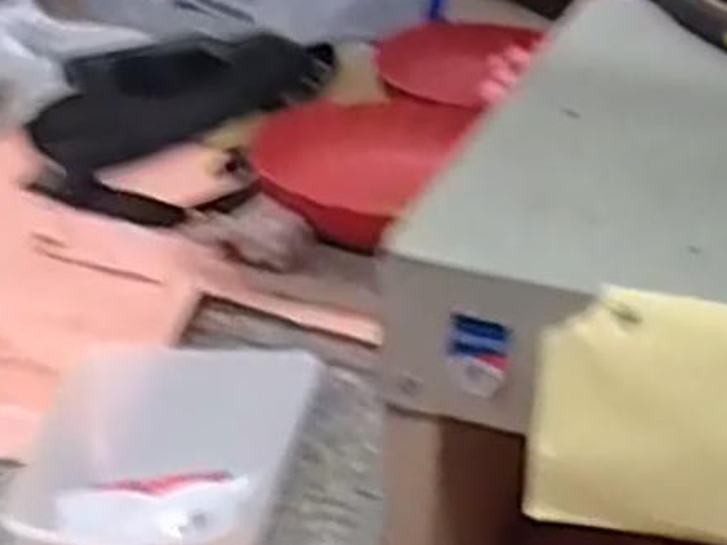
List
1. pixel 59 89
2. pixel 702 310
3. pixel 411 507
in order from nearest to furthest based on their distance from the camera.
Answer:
pixel 702 310 < pixel 411 507 < pixel 59 89

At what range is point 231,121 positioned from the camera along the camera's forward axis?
3.446 feet

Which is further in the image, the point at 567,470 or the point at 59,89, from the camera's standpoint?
the point at 59,89

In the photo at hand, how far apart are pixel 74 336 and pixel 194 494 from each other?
0.191 m

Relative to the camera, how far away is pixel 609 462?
333 mm

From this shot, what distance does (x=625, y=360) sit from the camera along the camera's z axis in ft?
1.070

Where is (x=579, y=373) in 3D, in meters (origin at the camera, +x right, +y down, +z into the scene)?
(0.066, 0.031, 0.332)

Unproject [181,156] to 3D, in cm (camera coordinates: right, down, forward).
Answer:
(-15.4, -10.2, 101.2)

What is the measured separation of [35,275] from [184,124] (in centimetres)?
25.8

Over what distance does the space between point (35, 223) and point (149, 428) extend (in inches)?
11.31

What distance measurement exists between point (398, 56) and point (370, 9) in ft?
4.065

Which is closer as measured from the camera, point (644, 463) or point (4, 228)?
point (644, 463)

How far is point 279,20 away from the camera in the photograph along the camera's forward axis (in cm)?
225.8

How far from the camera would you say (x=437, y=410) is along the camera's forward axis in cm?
37.5

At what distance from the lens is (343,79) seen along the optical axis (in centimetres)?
113.8

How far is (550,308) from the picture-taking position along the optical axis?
333 mm

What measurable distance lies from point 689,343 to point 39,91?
906 mm

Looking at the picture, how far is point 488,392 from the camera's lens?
36.1 centimetres

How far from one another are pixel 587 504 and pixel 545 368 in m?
0.044

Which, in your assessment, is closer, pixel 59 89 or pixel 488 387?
pixel 488 387

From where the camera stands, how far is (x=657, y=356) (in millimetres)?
323

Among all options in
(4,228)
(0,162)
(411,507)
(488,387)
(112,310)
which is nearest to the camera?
(488,387)

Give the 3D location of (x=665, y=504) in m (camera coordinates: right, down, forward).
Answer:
(0.092, 0.070, 0.329)
